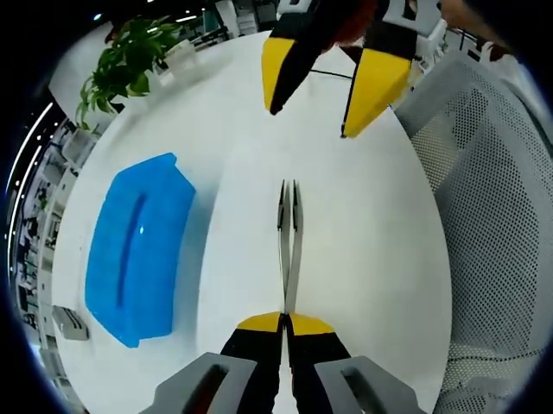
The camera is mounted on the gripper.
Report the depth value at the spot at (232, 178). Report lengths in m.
Approximately 0.174 meters

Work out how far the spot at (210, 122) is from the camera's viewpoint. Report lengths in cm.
Approximately 22.6 centimeters

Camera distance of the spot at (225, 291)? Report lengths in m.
Approximately 0.133 meters

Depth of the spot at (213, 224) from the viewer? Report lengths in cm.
Approximately 15.7 centimeters

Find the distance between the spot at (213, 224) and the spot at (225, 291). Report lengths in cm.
Approximately 6.1 centimeters

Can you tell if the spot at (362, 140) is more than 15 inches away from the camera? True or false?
False

